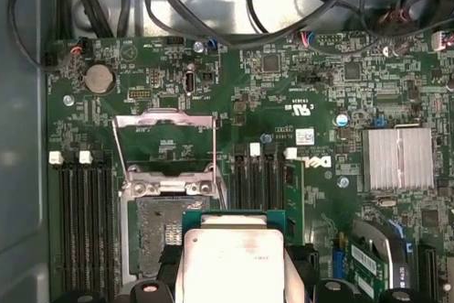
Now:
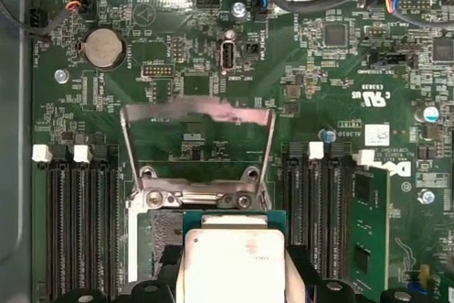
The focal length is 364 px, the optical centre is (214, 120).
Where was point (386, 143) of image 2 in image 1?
[312, 142]
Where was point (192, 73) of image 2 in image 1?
[165, 95]
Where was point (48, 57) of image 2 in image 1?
[58, 86]
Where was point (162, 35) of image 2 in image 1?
[142, 67]
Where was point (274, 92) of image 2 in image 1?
[226, 107]
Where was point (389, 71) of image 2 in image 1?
[312, 89]
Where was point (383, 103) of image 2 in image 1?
[308, 113]
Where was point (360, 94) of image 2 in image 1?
[291, 107]
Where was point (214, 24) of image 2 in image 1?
[180, 58]
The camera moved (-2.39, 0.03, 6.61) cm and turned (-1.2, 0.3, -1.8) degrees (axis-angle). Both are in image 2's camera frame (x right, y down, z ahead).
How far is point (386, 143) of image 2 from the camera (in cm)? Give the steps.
In image 1: (312, 142)
Lens distortion: small
Without the rotation = (312, 142) rotated by (1.2, -0.3, 1.8) degrees = (309, 137)
Parallax in x = 309 - 386 = -77 px
Pixels from centre = 309 - 214 = 95 px
Depth = (focal length × move right - pixels from centre × move ahead) / parallax = (364 × (-2.39) - 95 × 6.61) / (-77) = (-869.96 - 627.95) / (-77) = -1497.91 / (-77) = 19.5 cm
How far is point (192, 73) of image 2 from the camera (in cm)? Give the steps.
In image 1: (165, 95)
Lens distortion: small
Without the rotation = (165, 95) rotated by (1.2, -0.3, 1.8) degrees = (164, 86)
Parallax in x = 164 - 192 = -28 px
Pixels from centre = 164 - 214 = -50 px
Depth = (focal length × move right - pixels from centre × move ahead) / parallax = (364 × (-2.39) - (-50) × 6.61) / (-28) = (-869.96 - (-330.5)) / (-28) = -539.46 / (-28) = 19.3 cm
